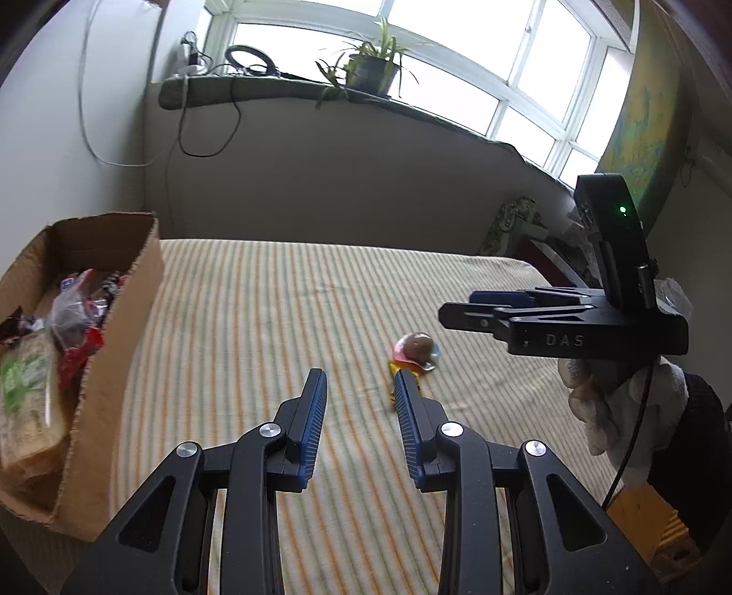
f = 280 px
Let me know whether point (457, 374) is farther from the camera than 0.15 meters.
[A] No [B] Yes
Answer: B
